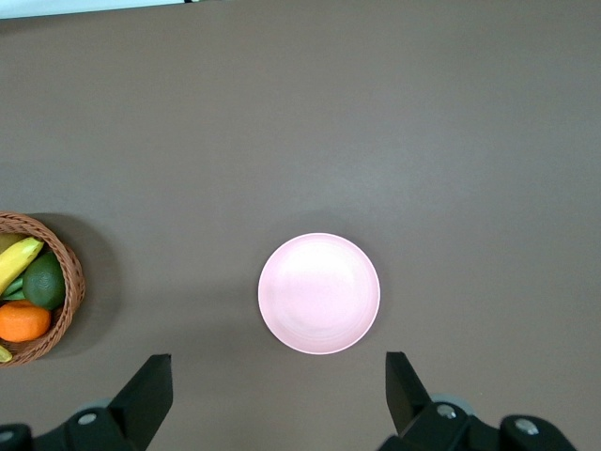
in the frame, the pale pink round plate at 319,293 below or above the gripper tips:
above
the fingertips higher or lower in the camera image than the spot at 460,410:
higher
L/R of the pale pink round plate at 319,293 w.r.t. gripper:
right
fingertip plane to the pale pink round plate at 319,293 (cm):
43.0
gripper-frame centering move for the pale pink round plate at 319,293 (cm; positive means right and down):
(4.3, 10.1)
